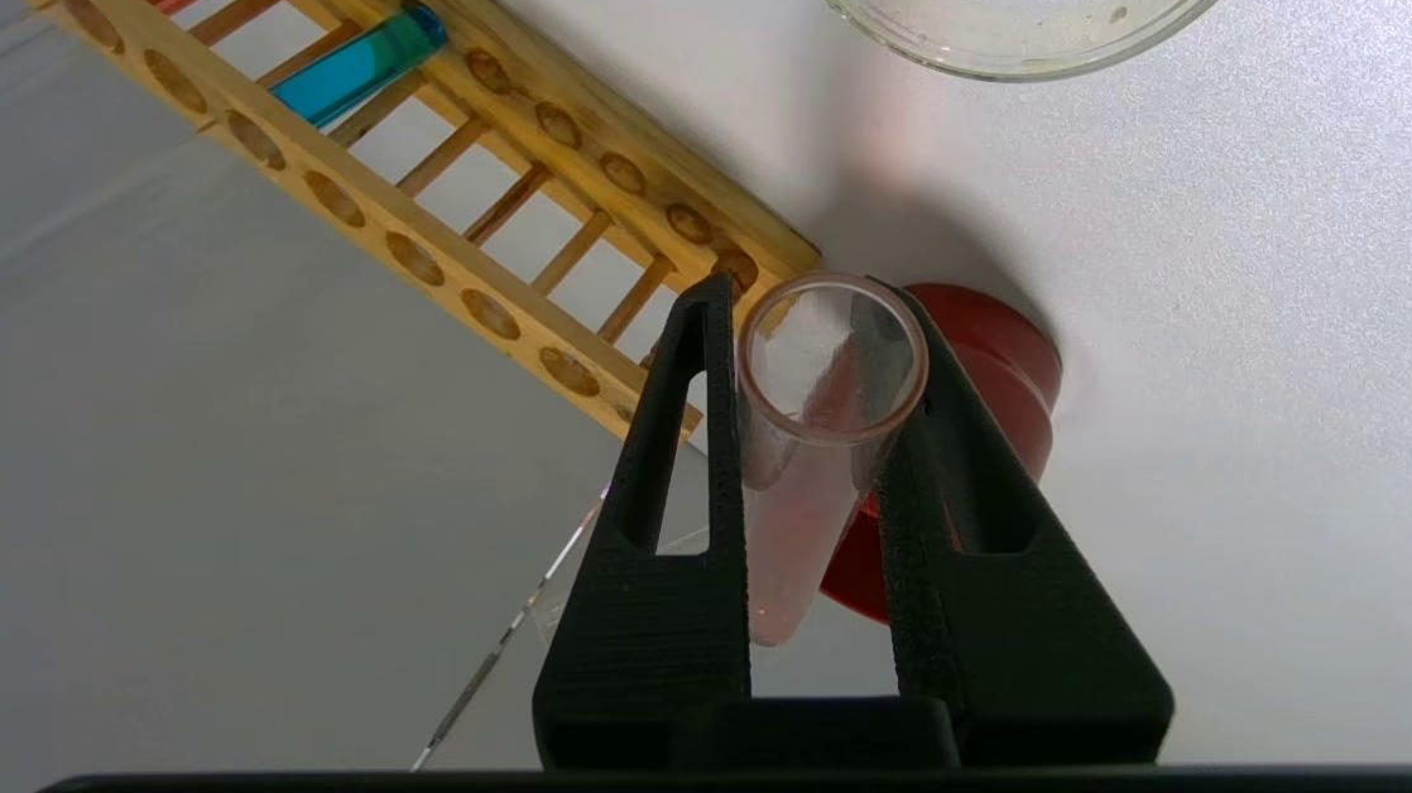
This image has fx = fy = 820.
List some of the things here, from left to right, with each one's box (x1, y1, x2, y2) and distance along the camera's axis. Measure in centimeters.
1. blue test tube: [270, 3, 446, 128], 25.3 cm
2. red cup: [820, 283, 1062, 623], 24.5 cm

